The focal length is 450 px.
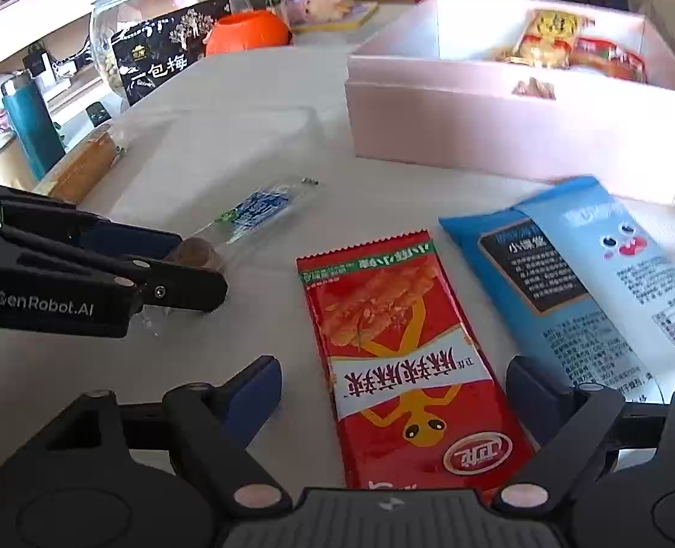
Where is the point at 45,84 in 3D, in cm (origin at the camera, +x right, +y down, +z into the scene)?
(-138.9, -84.7, 165.1)

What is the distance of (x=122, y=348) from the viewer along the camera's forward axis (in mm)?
195

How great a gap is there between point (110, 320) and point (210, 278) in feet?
0.21

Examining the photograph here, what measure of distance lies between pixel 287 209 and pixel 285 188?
2.1cm

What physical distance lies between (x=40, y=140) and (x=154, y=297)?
58.3cm

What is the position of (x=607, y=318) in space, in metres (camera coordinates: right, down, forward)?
(0.097, 0.017, 0.142)

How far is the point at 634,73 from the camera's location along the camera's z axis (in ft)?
0.89

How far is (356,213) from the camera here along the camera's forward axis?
234mm

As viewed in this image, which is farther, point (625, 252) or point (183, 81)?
point (183, 81)

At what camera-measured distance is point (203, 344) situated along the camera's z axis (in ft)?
0.62

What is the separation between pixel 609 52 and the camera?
283 mm

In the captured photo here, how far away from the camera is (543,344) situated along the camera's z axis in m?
0.14

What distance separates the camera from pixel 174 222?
260 mm

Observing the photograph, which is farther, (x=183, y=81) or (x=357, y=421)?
(x=183, y=81)

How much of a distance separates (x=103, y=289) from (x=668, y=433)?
15.0 centimetres

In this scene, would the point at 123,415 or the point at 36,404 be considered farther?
the point at 36,404

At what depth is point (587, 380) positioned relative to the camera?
12.7 centimetres

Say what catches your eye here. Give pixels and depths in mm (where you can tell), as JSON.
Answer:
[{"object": "teal bottle", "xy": [31, 127], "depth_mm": 536}, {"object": "red snack packet", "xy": [404, 345], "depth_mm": 161}, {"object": "open pink box", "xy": [519, 121], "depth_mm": 211}, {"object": "blue snack packet", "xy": [598, 285], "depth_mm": 153}, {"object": "glass jar", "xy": [143, 6]}]
